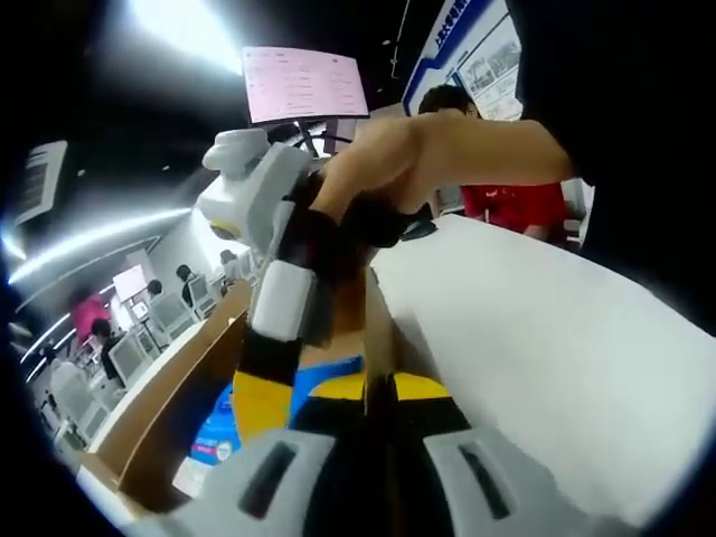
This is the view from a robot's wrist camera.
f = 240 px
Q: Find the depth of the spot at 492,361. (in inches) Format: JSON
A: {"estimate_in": 6}
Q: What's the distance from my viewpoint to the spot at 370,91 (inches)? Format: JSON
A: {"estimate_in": 117}
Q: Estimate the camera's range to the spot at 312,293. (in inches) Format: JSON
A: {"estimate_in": 4}
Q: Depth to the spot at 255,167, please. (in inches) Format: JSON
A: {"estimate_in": 5}
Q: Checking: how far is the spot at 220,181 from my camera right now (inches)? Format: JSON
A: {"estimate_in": 5}
